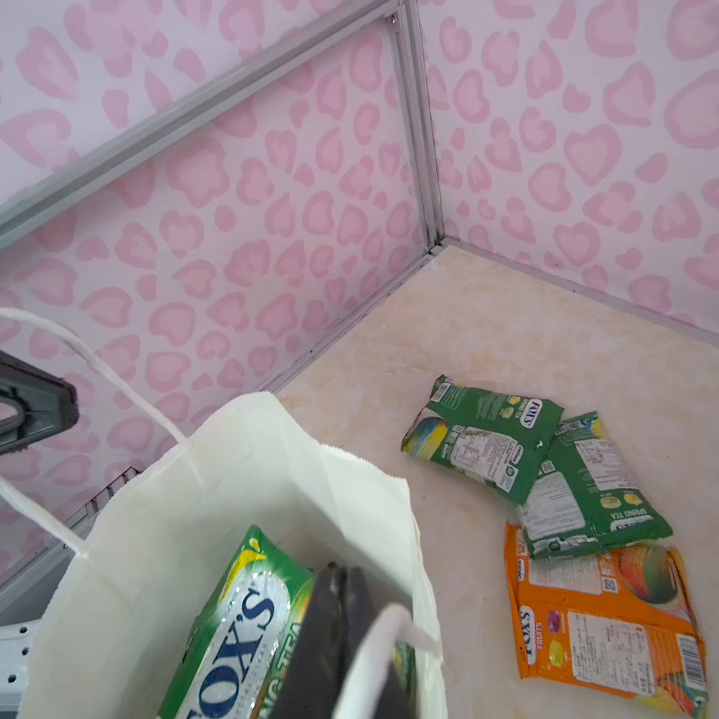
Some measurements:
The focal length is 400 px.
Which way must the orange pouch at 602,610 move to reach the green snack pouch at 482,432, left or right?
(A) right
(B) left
B
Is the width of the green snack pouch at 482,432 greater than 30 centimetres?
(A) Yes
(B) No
B
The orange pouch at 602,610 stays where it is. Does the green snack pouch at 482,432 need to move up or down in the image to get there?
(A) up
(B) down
B
